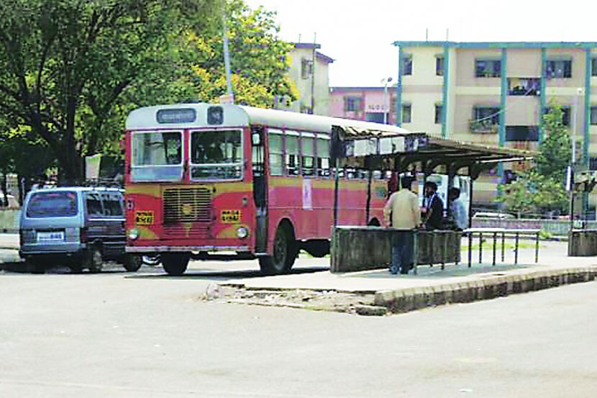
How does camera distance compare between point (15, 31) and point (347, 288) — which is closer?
point (347, 288)

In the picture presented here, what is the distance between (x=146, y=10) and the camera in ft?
98.5

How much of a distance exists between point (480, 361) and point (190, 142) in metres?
12.0

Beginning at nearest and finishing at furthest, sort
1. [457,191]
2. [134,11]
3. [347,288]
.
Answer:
[347,288] < [457,191] < [134,11]

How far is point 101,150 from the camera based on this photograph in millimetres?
35781

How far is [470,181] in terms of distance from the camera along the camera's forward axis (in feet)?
84.2

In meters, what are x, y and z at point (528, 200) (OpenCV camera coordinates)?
(14.18, 0.09, 73.75)

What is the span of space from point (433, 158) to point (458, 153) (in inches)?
32.8

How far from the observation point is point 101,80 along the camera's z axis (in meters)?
29.7

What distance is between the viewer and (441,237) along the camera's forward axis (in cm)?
2292

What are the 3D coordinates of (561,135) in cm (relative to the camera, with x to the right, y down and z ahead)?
(1605, -387, 7300)

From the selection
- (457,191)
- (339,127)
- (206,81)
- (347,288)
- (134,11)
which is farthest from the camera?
(206,81)

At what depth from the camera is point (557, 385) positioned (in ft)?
32.5

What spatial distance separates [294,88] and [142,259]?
1465 inches

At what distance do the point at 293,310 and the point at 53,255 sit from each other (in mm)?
11326

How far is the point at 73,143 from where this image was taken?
3109 cm

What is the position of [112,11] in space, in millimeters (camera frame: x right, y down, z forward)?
(-4642, -4669, 29844)

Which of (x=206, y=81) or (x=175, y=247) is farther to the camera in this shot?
(x=206, y=81)

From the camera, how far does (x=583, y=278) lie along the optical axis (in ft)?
79.6

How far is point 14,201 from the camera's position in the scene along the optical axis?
76688 mm

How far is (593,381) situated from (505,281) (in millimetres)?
9630

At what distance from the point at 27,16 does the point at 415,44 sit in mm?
54296
